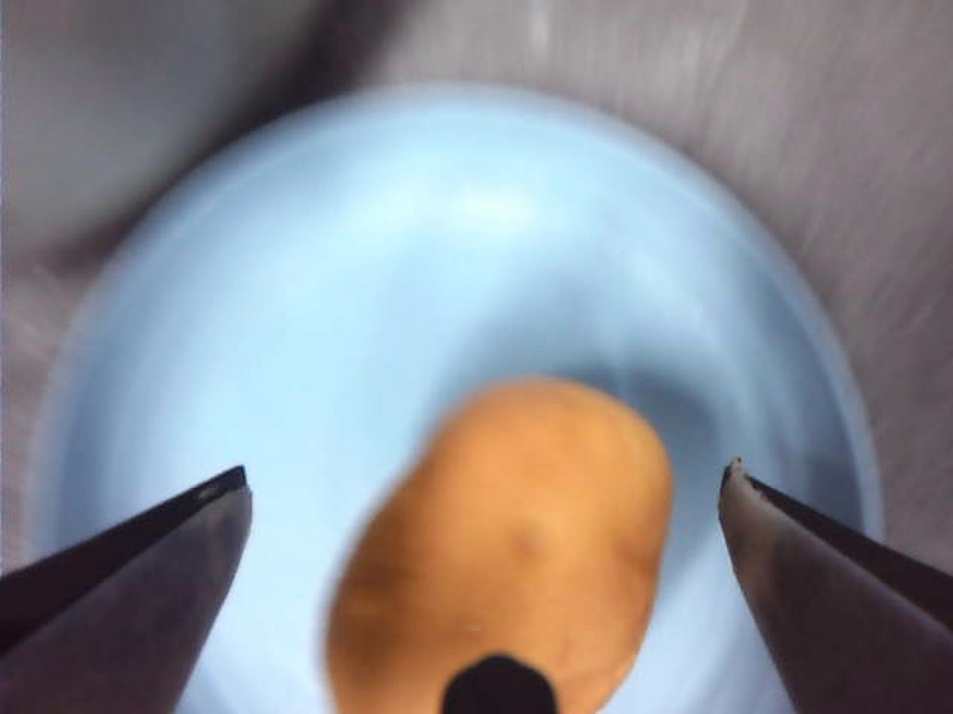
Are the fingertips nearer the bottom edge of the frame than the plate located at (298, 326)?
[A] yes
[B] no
[A]
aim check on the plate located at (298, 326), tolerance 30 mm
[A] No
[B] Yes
[A]
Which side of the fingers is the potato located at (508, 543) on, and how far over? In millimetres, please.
4 mm to the right
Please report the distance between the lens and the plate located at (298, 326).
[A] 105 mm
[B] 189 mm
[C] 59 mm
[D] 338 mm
[B]
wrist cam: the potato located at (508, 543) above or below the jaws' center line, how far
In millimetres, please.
1 mm down
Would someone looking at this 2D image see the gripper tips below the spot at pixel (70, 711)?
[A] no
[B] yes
[A]
